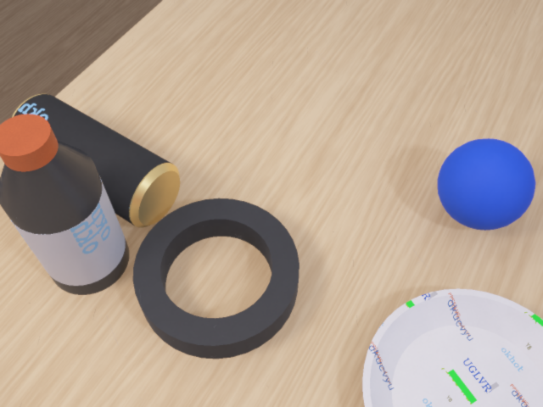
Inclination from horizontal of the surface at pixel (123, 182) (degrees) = 32
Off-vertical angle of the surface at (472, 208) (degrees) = 14
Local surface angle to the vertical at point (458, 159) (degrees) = 40
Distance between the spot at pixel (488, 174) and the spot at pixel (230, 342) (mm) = 204
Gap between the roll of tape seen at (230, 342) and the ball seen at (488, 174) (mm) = 113
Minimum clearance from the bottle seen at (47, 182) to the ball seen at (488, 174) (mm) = 230
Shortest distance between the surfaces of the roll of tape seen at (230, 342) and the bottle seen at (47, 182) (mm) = 12
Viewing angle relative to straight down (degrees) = 35
